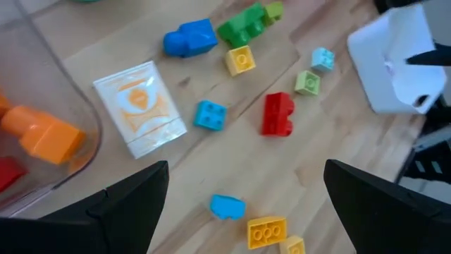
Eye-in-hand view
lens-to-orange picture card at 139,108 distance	25cm
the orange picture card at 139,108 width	7cm
